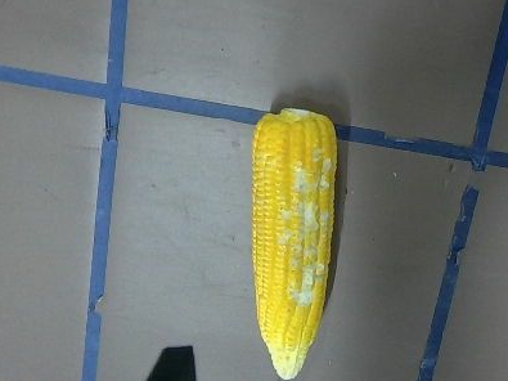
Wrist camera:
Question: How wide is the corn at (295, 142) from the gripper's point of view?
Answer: roughly 4.7 centimeters

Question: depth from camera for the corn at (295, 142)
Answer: Close to 33.9 centimeters.

